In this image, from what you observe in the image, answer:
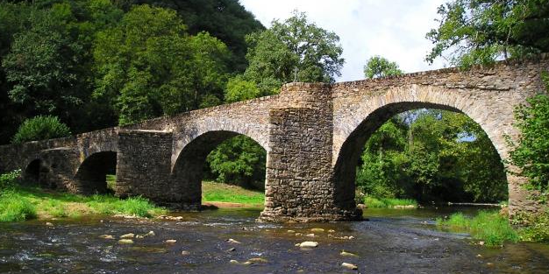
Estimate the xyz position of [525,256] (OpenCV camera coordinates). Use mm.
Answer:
(4321, 2051, 9365)

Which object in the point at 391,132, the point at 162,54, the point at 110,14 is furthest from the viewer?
the point at 110,14

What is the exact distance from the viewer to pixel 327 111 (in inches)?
657

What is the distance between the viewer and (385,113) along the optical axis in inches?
635

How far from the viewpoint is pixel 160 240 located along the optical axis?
11198 mm

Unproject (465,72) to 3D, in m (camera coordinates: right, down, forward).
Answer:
(4.82, -1.64, 13.77)

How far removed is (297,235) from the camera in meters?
12.6

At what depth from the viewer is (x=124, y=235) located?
11837 mm

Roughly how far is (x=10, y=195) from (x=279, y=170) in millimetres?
7721

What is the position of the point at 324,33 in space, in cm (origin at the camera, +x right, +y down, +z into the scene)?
(350, -730, 3842)

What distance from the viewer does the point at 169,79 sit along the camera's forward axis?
94.0 ft

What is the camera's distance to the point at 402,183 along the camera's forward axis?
118 feet

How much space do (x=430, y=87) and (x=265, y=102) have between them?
6108 millimetres

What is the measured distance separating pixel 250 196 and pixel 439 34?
18615 millimetres

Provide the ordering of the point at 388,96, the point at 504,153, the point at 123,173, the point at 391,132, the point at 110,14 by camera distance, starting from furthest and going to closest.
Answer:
the point at 110,14, the point at 391,132, the point at 123,173, the point at 388,96, the point at 504,153

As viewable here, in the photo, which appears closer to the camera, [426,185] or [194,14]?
[426,185]

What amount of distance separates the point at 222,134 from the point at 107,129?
6022 millimetres

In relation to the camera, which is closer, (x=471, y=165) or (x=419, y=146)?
(x=471, y=165)

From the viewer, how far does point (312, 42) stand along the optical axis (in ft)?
124

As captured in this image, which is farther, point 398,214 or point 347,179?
point 398,214

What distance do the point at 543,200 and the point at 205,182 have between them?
80.7 ft

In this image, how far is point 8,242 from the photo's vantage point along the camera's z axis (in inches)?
393

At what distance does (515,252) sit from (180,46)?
22.4 metres
